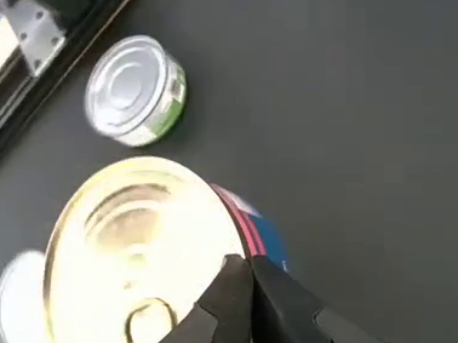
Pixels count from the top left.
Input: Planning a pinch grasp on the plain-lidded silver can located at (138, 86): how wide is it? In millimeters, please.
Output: 82 mm
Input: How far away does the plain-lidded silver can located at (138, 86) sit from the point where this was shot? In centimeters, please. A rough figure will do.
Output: 31 cm
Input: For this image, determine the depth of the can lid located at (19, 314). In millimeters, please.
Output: 320 mm
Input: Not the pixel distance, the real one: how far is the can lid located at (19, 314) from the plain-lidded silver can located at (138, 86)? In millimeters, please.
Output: 209 mm
